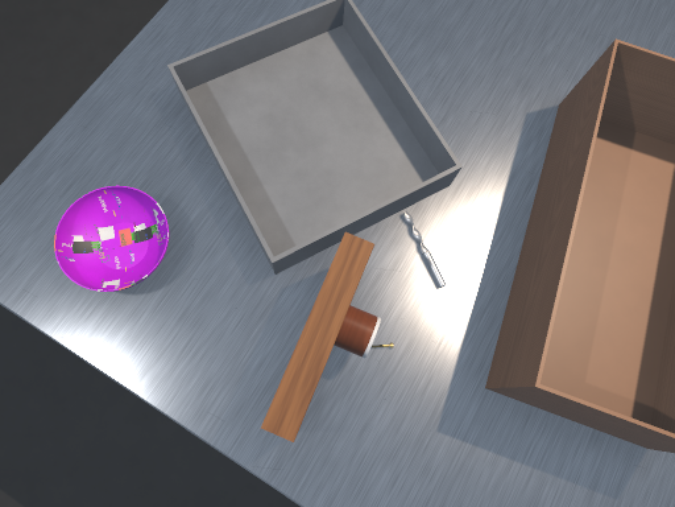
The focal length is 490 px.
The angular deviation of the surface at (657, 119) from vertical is 0 deg.
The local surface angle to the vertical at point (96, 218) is 55 deg.
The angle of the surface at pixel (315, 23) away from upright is 0 deg.
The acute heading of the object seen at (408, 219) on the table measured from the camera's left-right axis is 66 deg.
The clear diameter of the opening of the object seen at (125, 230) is 11.7 cm.
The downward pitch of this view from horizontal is 74 deg.
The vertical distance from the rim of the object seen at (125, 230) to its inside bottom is 3.2 cm.
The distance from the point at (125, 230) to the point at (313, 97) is 28.2 cm.
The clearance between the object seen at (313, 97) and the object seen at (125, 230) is 7.8 cm.
